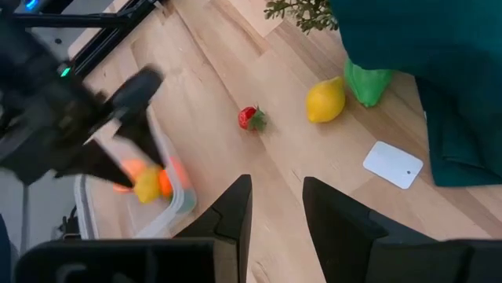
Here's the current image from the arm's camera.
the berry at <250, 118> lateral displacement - 0.01 metres to the left.
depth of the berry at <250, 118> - 0.33 metres.
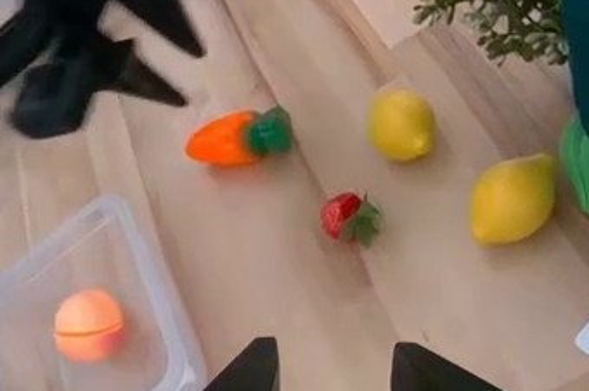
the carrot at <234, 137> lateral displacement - 0.04 metres to the left.
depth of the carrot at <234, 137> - 0.42 metres.
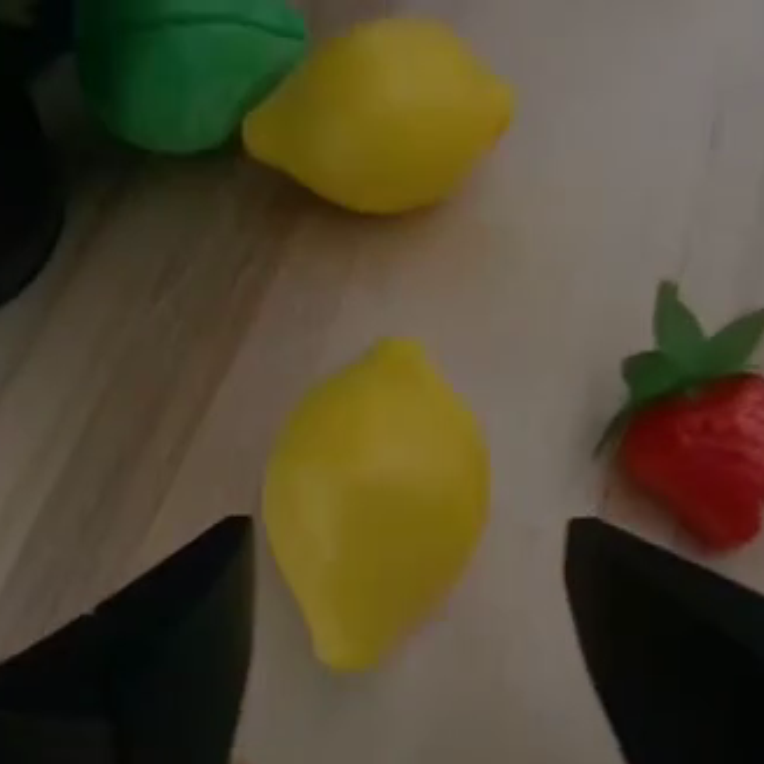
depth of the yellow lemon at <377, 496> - 0.13 metres.
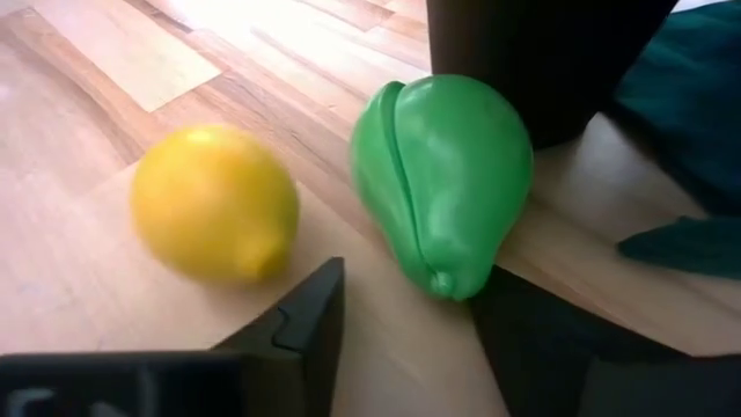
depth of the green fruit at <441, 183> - 0.08 metres.
